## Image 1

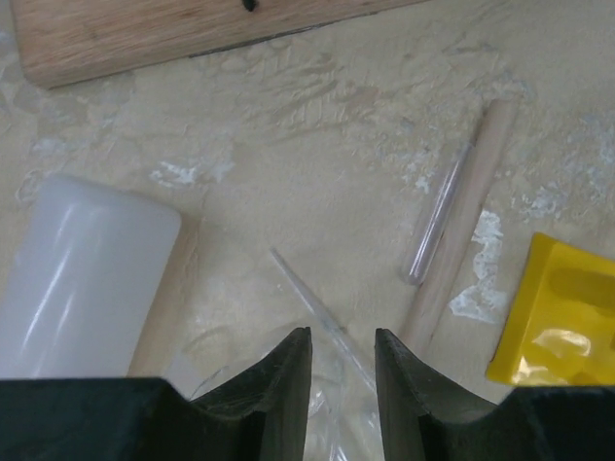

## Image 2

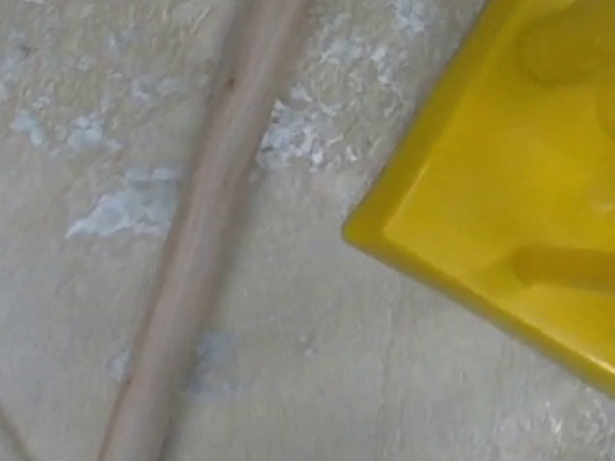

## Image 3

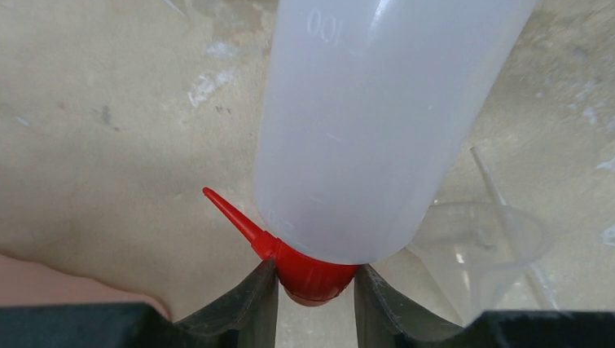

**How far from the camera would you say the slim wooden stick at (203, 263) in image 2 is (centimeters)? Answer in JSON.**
{"result_cm": 20.3}

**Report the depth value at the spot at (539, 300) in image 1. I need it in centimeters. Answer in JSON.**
{"result_cm": 19.1}

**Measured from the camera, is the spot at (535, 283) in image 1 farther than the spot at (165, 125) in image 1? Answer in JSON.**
{"result": false}

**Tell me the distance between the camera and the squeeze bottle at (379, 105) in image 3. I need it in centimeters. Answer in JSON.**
{"result_cm": 8.1}

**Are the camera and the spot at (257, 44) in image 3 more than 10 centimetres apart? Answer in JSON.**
{"result": true}

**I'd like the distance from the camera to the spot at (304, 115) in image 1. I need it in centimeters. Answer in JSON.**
{"result_cm": 22.3}

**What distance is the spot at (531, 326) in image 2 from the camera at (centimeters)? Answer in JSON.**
{"result_cm": 20.0}

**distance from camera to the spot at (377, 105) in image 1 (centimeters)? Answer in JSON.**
{"result_cm": 21.9}

